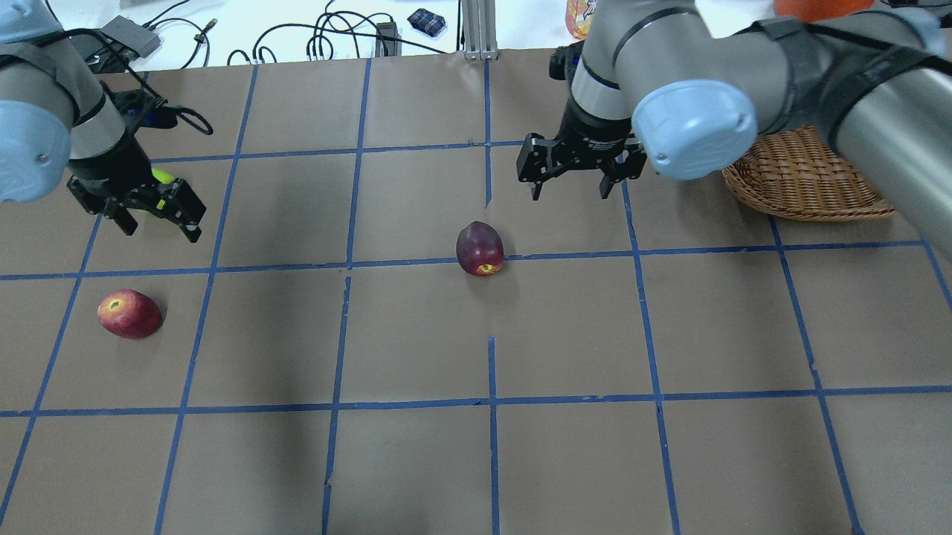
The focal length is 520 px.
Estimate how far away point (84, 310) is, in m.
0.89
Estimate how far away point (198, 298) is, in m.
0.89
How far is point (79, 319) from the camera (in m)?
0.88
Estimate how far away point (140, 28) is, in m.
1.25
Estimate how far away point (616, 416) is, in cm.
76.7
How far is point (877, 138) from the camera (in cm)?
33.7
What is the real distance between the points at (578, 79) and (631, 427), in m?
0.51
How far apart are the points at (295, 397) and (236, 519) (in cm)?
18.2
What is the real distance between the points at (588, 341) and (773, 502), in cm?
32.8
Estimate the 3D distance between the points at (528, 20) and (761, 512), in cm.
108.4
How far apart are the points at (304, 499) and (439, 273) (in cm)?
39.4
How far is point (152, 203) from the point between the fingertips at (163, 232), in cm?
8.1
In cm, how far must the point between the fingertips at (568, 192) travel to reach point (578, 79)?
19.8
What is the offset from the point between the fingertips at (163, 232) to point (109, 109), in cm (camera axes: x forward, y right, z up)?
-16.3, 4.2, 11.9
